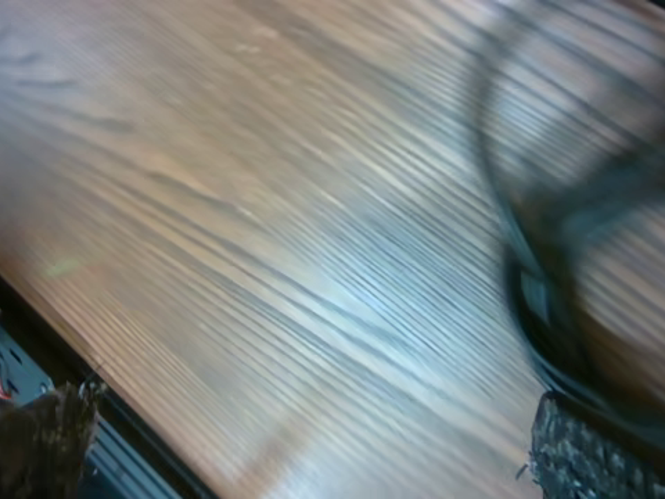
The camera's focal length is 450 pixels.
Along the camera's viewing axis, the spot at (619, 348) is 16 centimeters out.
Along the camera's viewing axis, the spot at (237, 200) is 22 centimeters out.
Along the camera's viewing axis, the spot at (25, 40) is 26 centimeters out.
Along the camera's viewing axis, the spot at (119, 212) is 26 centimeters out.
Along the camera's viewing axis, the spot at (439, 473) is 21 centimeters out.
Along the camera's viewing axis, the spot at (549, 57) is 14 centimeters out.
